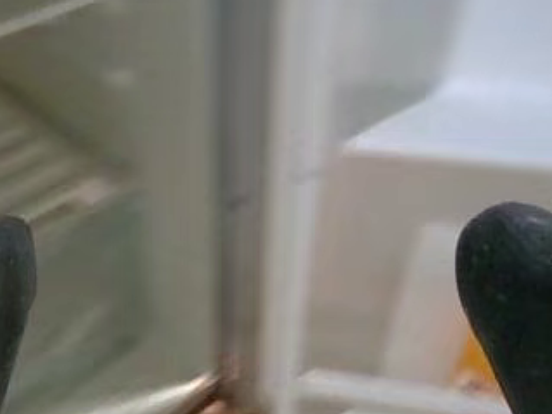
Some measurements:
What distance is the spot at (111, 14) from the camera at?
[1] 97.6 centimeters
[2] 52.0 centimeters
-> [2] 52.0 centimeters
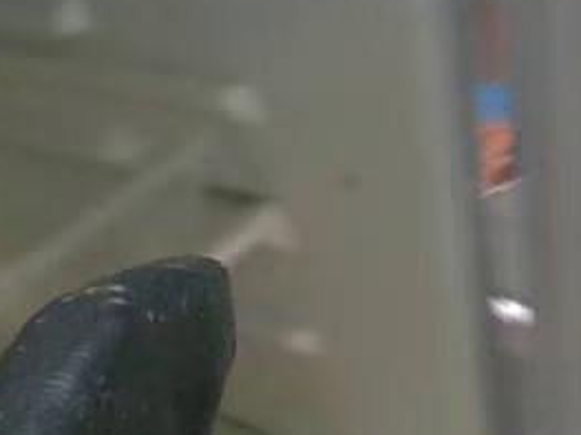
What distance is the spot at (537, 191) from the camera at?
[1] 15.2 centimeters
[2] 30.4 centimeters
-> [2] 30.4 centimeters
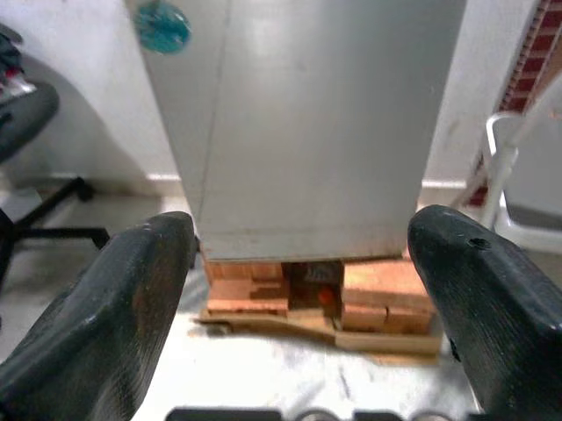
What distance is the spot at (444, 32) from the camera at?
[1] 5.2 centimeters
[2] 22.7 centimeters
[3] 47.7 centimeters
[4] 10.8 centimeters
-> [3] 47.7 centimeters
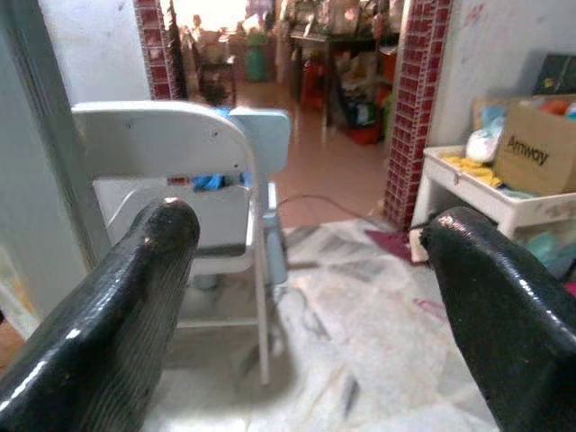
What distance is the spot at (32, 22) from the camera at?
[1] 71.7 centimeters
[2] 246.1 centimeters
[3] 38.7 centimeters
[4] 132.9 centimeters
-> [3] 38.7 centimeters
